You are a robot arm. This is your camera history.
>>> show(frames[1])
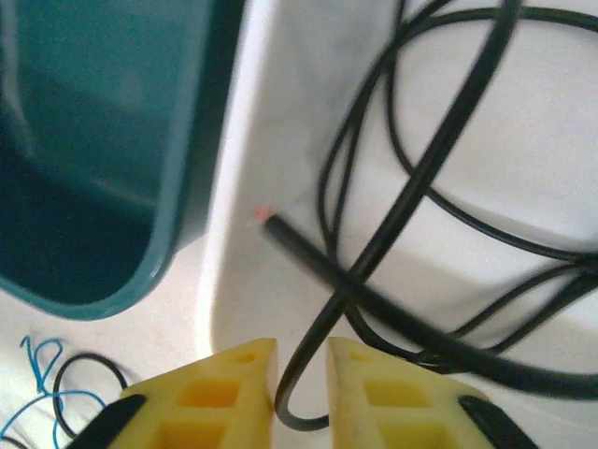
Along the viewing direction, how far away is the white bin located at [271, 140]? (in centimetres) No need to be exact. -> 10
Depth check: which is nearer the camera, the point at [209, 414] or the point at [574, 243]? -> point at [209, 414]
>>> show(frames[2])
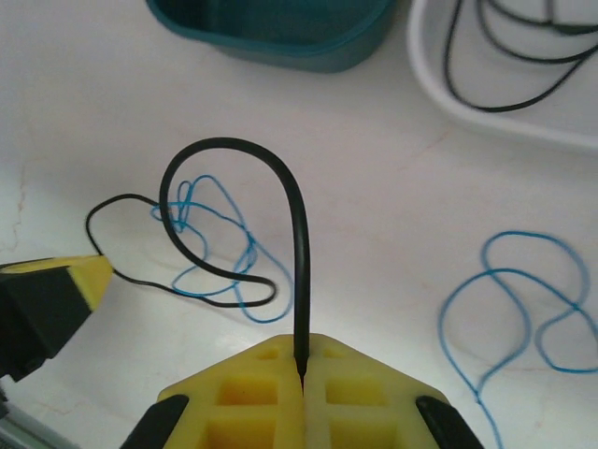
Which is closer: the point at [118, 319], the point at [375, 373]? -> point at [375, 373]
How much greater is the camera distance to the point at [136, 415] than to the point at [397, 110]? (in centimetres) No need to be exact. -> 7
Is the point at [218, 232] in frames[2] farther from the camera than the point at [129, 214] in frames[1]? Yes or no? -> Yes
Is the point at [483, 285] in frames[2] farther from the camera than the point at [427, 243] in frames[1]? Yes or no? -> Yes
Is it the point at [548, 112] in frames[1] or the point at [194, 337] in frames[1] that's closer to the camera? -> point at [548, 112] in frames[1]
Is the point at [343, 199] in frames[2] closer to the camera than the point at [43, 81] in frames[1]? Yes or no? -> No
